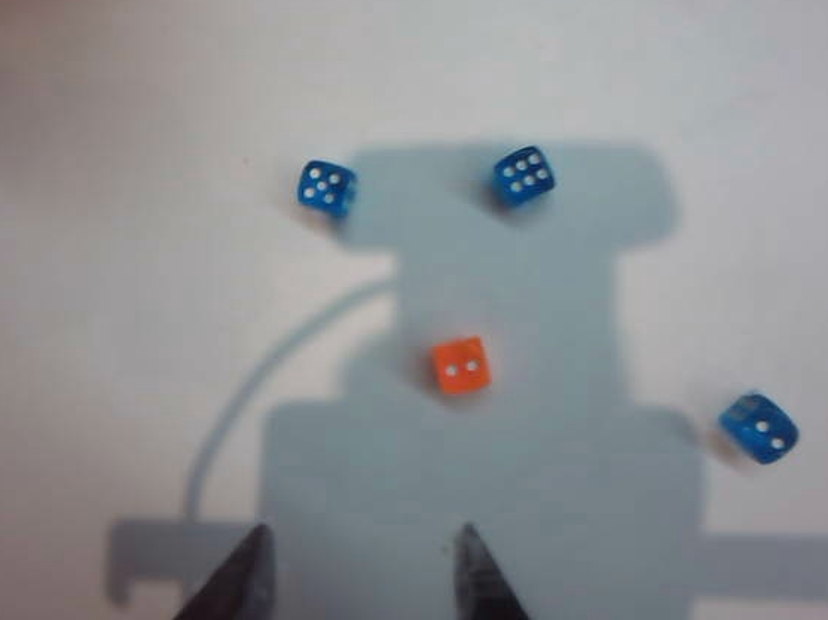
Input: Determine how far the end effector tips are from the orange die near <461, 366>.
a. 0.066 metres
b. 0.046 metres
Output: a.
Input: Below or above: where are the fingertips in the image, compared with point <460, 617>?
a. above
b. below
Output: a.
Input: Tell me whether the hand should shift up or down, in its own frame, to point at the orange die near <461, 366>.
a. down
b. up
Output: a.
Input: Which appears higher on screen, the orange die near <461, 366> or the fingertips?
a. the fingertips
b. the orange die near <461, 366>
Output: b.
